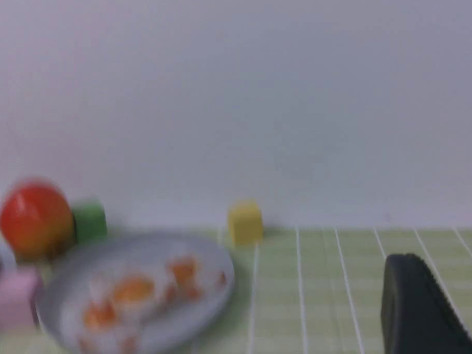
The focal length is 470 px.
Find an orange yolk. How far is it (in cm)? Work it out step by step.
Location: (133, 290)
Edge pixels: (113, 291), (154, 287)
Size in the image = sqrt((154 - 113)**2 + (291 - 287)**2) = 41 px
Actual size ~ 3.7 cm
Depth = focal length * actual size / size in the image = 470 * 3.7 / 41 = 42.4 cm
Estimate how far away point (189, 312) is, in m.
0.444
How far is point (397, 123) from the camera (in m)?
0.557
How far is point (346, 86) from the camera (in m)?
0.543
